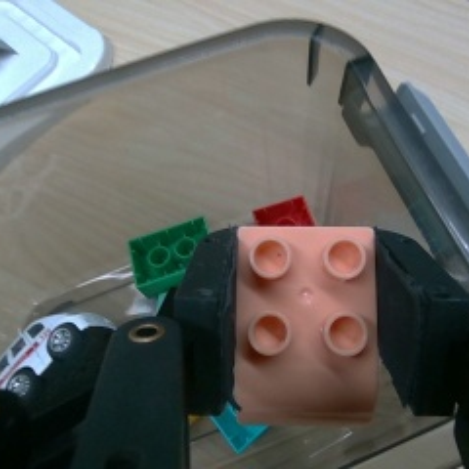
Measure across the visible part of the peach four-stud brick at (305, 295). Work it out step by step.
Physical size ≈ 4.5 cm
Opposite edges: (305, 227), (305, 423)
Size in pixels = 423 − 227 = 196 px
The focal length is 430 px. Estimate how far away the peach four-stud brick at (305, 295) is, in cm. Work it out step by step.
Depth = focal length × physical size / size in pixels = 430 × 4.5 / 196 = 9.9 cm
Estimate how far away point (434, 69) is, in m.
0.32
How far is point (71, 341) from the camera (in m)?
0.21
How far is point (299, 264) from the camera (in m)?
0.10
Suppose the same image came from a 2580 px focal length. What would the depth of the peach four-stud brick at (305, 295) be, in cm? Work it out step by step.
Depth = focal length × physical size / size in pixels = 2580 × 4.5 / 196 = 59.2 cm
